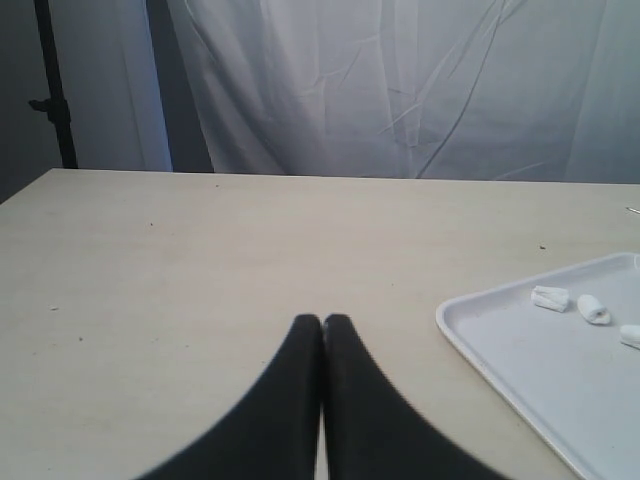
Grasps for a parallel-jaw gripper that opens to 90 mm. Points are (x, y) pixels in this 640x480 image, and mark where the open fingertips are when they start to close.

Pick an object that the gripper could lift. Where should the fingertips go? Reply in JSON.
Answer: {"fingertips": [[564, 325], [618, 304]]}

